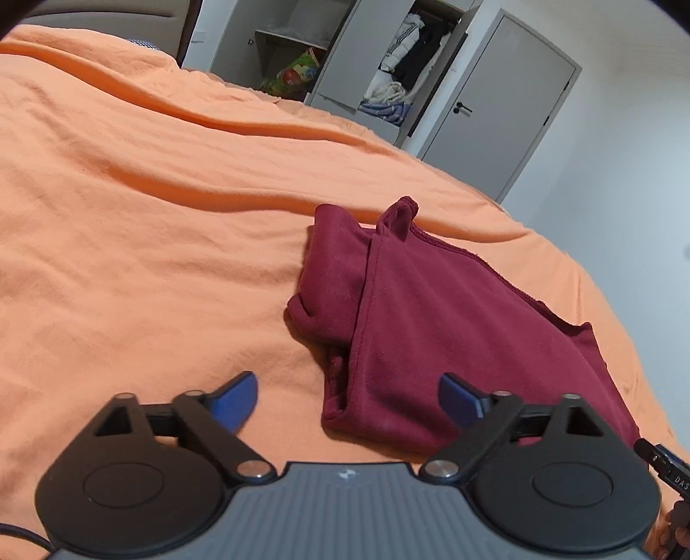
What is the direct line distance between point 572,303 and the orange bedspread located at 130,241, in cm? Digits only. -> 72.0
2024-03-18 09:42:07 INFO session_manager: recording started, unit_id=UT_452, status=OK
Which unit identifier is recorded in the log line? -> UT_452
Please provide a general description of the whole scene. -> A folded maroon fabric item lies on a bed covered with orange cloth. In the background are an open wardrobe containing clothes, a grey door and pale walls. The lower part of the view shows a dark, two-sided mechanism with blue tips.
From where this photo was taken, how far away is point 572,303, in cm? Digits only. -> 55.9
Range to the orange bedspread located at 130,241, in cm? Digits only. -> 18.0
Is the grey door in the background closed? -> Yes, the grey door is closed.
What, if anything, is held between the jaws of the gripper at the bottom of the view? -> Nothing visible
